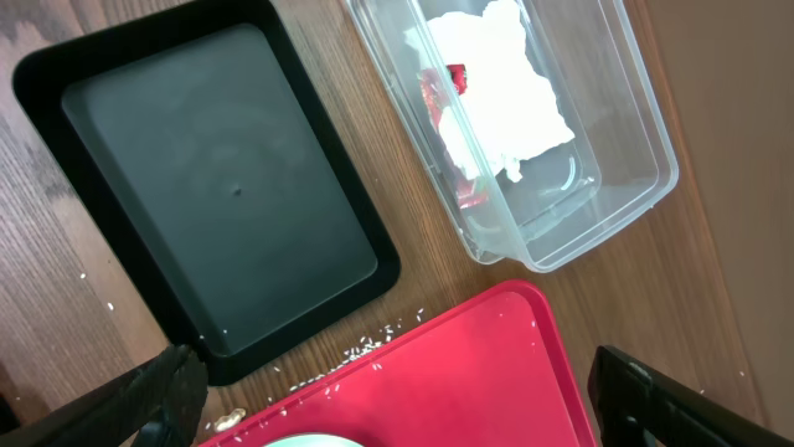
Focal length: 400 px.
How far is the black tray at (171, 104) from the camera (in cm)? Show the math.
True span: about 20.3 cm
Opposite edges: (104, 234), (322, 105)
Span in the image = sqrt((322 - 104)^2 + (234 - 105)^2) = 253 px
Distance = focal length * true span / span in the image = 400 * 20.3 / 253 = 32.1 cm
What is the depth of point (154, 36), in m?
0.32
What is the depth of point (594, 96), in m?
0.41
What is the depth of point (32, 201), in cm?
29.9
